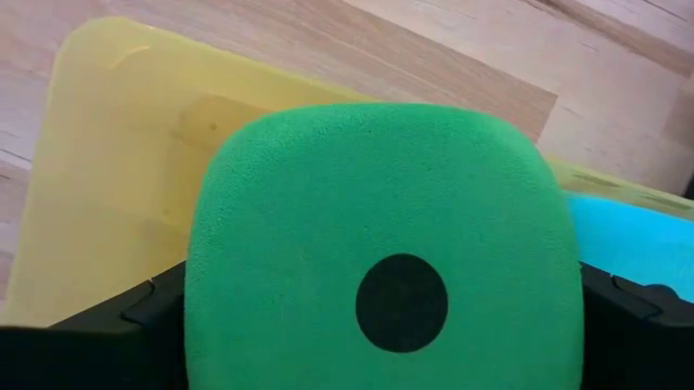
If the gripper moved sideways into the teal die at pixel <635, 238>, which side of the gripper, right or left, would lead into the contact, as the camera sees it?
(A) right (B) left

A

Which side of the green die at pixel <378, 249>, left or right, should a spoon go if it must sit between the green die at pixel <378, 249> and the teal die at pixel <635, 238> in the picture?
(A) left (B) right

B

